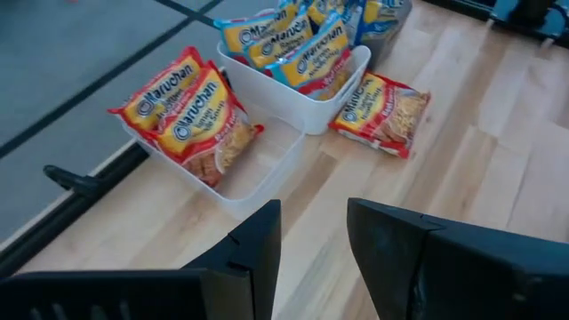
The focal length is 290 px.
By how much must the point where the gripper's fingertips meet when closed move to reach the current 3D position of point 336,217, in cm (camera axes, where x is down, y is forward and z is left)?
(4.9, 25.6, -5.2)

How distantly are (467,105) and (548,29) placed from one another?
261 mm

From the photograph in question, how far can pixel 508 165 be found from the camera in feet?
1.334

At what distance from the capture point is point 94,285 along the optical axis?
1.36 inches

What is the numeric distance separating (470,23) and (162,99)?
0.623 m

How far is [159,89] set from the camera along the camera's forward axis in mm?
337

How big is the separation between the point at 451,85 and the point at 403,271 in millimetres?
523

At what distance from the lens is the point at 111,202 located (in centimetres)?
37.1

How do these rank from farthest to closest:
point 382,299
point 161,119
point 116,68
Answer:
point 116,68 → point 161,119 → point 382,299

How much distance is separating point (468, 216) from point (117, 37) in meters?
2.125

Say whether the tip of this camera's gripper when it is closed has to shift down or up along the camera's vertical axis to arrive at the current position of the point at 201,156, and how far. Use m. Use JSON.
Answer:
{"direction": "up", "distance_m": 0.027}

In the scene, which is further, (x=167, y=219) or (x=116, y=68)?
(x=116, y=68)

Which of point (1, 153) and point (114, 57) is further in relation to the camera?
point (114, 57)

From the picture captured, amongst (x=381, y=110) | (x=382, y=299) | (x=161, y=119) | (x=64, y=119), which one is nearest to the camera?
(x=382, y=299)

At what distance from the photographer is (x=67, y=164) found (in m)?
1.333

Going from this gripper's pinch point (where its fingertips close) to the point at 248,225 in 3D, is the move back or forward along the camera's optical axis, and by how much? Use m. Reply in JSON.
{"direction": "back", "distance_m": 0.029}

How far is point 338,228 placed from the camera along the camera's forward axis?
1.174 ft

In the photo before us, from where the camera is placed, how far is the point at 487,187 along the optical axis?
388 mm

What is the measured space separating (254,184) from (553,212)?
0.391m

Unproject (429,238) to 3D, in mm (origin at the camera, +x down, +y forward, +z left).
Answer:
(16, 62, -31)

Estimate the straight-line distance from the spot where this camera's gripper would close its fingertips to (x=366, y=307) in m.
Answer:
0.254

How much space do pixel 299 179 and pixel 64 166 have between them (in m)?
1.405

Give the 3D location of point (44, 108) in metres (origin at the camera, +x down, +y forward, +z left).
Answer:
(-0.288, 1.502, 1.280)

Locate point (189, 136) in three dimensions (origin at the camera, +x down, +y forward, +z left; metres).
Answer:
(-0.031, 0.334, 0.113)

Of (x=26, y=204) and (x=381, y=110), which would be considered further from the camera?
(x=26, y=204)

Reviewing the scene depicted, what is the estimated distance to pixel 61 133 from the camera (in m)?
1.419

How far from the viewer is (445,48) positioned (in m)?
0.548
